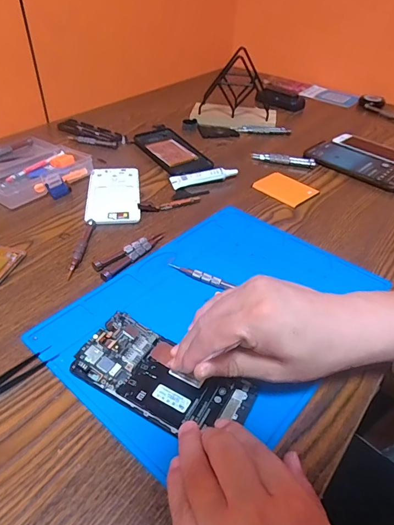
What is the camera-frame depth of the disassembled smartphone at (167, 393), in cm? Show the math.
Edges: (90, 338), (244, 423)
Physical size across the line of sight ≈ 14.8 cm
Size in the image = √((244 − 90)² + (423 − 338)²) = 176 px
Focal length ≈ 370 px
Distance from the camera = focal length × physical size ÷ size in the image = 370 × 14.8 ÷ 176 = 31.1 cm
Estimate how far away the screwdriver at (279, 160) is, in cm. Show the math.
Edges: (250, 155), (316, 164)
Physical size across the line of sight ≈ 11.0 cm
Size in the image = √((316 − 250)² + (164 − 155)²) = 67 px
Distance from the camera = focal length × physical size ÷ size in the image = 370 × 11.0 ÷ 67 = 60.7 cm
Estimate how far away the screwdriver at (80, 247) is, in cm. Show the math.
Edges: (92, 221), (67, 280)
Physical size across the line of sight ≈ 7.6 cm
Size in the image = √((92 − 67)² + (280 − 221)²) = 64 px
Distance from the camera = focal length × physical size ÷ size in the image = 370 × 7.6 ÷ 64 = 43.9 cm
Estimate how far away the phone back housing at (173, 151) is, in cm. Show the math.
Edges: (133, 137), (214, 166)
Physical size across the line of sight ≈ 14.6 cm
Size in the image = √((214 − 133)² + (166 − 137)²) = 86 px
Distance from the camera = focal length × physical size ÷ size in the image = 370 × 14.6 ÷ 86 = 62.8 cm
